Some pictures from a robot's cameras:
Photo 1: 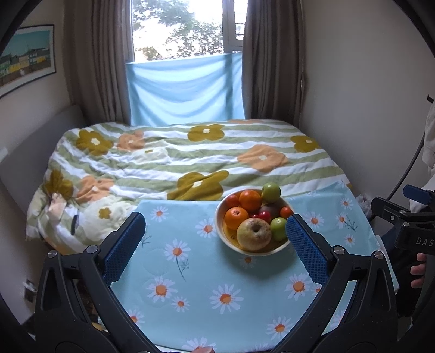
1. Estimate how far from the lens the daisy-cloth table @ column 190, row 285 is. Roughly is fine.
277mm
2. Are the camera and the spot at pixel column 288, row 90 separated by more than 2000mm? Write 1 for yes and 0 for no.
0
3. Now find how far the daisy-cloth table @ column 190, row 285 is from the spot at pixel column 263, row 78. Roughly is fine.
1519mm
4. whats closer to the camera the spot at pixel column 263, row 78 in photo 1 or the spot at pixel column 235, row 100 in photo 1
the spot at pixel column 263, row 78 in photo 1
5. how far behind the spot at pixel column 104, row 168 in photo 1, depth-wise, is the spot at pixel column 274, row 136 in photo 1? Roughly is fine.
244mm
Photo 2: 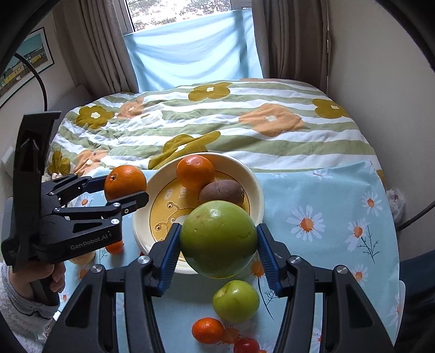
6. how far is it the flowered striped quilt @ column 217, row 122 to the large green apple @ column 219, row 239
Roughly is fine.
704mm
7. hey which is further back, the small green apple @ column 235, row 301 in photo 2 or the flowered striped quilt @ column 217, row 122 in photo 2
the flowered striped quilt
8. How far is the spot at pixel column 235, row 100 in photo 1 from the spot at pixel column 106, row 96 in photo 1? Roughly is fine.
1233mm
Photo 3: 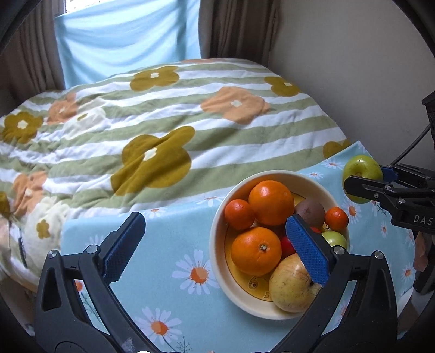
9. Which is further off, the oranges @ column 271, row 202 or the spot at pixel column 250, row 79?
the spot at pixel column 250, row 79
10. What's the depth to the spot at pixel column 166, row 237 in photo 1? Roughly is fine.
375mm
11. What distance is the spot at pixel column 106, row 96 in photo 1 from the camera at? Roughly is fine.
1183mm
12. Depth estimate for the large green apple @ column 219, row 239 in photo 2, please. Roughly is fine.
90mm
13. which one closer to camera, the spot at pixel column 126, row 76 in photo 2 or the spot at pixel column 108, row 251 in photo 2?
the spot at pixel column 108, row 251 in photo 2
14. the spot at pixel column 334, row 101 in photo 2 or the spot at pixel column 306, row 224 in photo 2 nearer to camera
the spot at pixel column 306, row 224 in photo 2
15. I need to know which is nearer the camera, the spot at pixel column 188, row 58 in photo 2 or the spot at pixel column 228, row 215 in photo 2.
the spot at pixel column 228, row 215 in photo 2
